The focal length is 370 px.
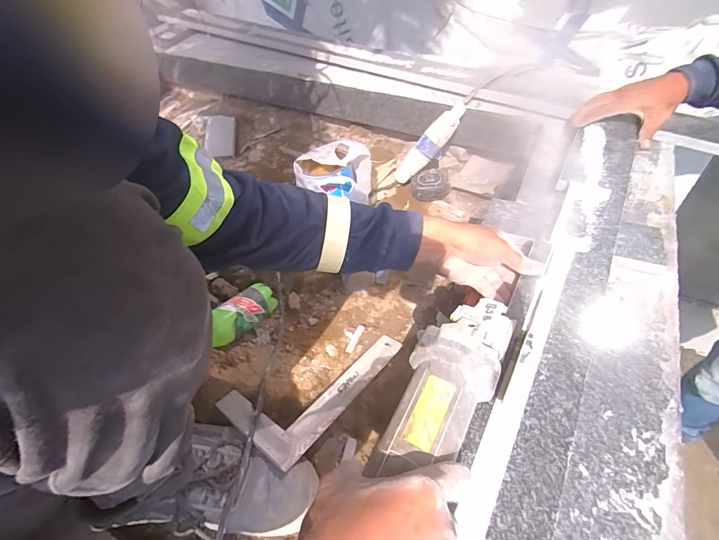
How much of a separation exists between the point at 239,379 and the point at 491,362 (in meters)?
0.39

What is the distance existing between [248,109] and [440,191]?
26.26 inches

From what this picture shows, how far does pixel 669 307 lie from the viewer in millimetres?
437

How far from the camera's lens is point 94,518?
0.35 metres

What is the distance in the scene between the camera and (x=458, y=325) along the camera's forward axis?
0.32 meters

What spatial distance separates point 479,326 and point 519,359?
0.06 metres

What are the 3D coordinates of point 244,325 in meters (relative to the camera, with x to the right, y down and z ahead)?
(-0.180, 0.086, 0.570)

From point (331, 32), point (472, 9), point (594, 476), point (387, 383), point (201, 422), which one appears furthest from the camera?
point (331, 32)

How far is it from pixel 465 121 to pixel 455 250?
0.49 m

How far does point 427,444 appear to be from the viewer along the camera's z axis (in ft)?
0.88

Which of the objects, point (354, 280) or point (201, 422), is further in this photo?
point (354, 280)

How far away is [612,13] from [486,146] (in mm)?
492

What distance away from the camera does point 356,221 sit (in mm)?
396

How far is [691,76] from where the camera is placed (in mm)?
590

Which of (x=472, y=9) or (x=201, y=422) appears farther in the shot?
(x=472, y=9)

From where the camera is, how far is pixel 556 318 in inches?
15.61

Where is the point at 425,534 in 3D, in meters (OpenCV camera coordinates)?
(0.039, 0.155, 0.214)

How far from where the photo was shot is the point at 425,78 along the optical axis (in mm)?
826

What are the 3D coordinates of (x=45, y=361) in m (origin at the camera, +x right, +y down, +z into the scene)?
(-0.101, 0.029, 0.117)

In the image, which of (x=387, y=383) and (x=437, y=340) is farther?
(x=387, y=383)

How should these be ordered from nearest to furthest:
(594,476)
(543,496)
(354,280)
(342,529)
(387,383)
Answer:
(342,529)
(543,496)
(594,476)
(387,383)
(354,280)

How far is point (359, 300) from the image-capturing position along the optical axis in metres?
0.68

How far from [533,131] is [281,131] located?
64.8cm
